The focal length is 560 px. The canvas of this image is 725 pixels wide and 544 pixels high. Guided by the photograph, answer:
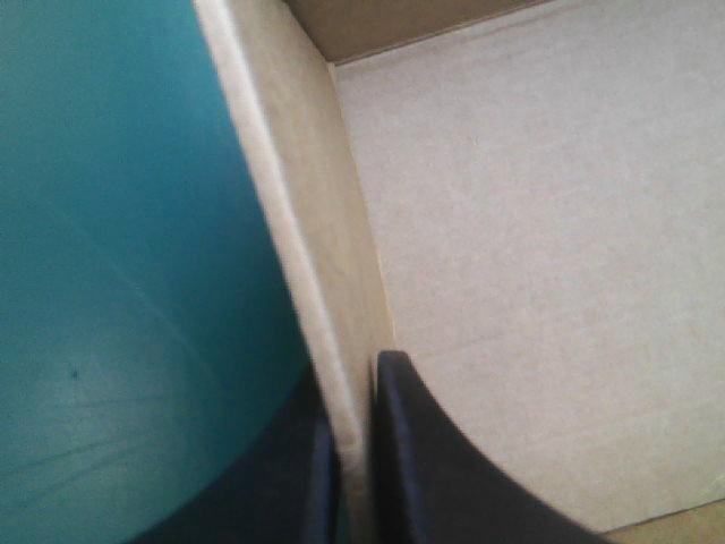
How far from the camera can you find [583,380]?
0.613 ft

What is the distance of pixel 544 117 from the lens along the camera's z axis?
7.09 inches

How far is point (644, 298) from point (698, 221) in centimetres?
3.0

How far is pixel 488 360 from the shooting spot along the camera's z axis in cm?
18.6

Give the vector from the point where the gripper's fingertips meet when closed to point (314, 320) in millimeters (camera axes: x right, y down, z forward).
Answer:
(-8, -20, -37)

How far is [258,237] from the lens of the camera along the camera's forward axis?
18.9 centimetres

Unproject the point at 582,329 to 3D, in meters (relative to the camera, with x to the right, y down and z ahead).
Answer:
(0.074, 0.028, 0.185)

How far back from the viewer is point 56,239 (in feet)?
0.602

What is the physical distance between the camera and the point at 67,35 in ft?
0.587

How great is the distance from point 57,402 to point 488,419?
14.3cm

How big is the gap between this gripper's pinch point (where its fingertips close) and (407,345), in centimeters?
6.7

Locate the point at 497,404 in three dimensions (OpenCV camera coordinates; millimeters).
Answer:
(46, 53, 187)

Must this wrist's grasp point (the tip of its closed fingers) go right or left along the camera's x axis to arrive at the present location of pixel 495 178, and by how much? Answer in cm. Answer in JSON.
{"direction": "right", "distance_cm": 4.3}

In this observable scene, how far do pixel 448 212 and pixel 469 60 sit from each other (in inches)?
1.91

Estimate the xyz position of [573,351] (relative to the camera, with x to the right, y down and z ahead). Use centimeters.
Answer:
(7.1, 3.6, 18.6)

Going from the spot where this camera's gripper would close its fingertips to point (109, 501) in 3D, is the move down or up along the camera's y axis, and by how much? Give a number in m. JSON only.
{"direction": "down", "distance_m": 0.056}

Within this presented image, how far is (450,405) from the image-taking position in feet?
0.614

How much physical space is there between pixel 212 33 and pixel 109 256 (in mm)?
132

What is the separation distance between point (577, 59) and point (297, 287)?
0.141m

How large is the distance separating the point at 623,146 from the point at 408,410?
0.133 meters

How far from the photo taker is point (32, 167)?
7.15 inches

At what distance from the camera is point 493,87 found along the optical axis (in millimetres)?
179
